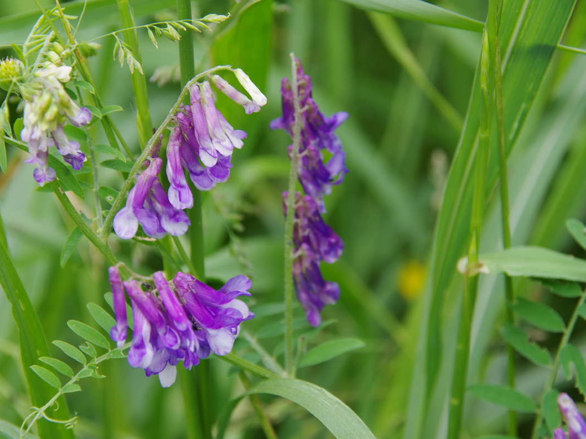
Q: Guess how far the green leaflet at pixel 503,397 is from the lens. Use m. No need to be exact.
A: 0.15 m, roughly.
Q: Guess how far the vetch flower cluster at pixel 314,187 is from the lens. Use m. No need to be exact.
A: 0.13 m, roughly.
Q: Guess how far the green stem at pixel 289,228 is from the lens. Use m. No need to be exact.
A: 0.13 m, roughly.
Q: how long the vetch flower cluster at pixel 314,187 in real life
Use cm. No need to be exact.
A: It's 5 cm long.
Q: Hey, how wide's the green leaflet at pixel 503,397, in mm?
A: Just about 4 mm.
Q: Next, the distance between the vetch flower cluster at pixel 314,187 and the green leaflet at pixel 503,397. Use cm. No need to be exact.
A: About 6 cm apart.
